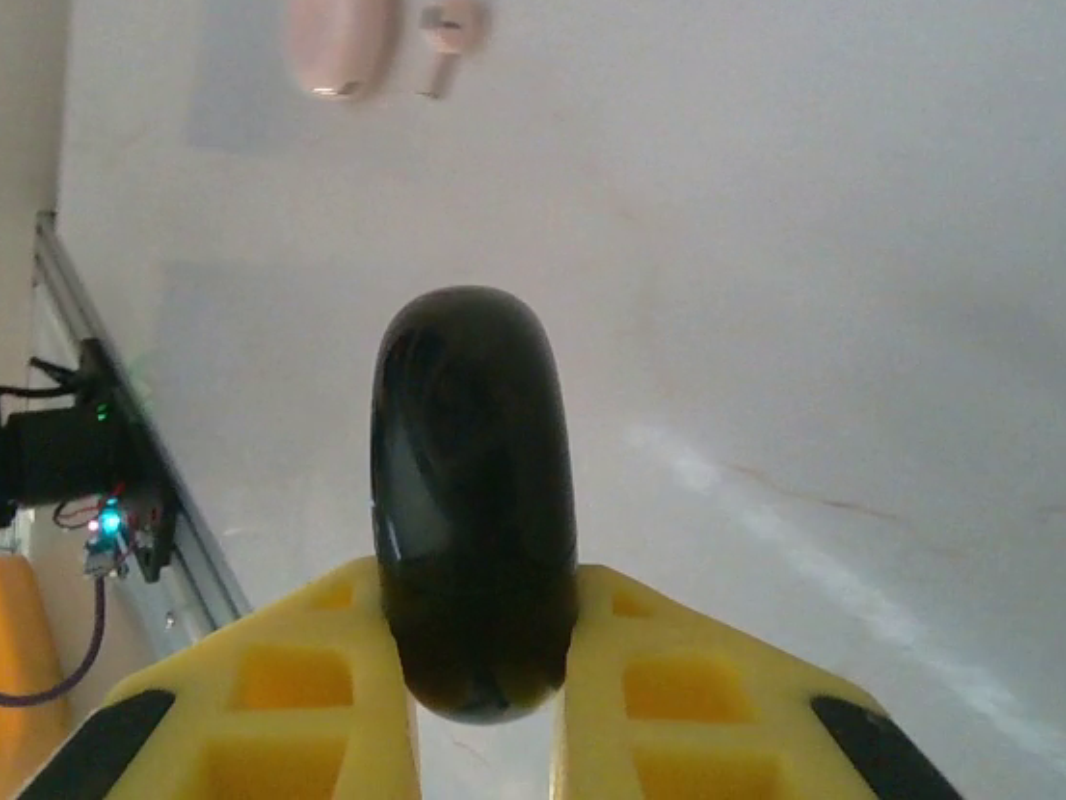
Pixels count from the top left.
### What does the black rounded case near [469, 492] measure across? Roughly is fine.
2 cm.

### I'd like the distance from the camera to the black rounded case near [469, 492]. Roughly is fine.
7 cm.

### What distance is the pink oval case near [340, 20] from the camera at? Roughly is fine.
24 cm.

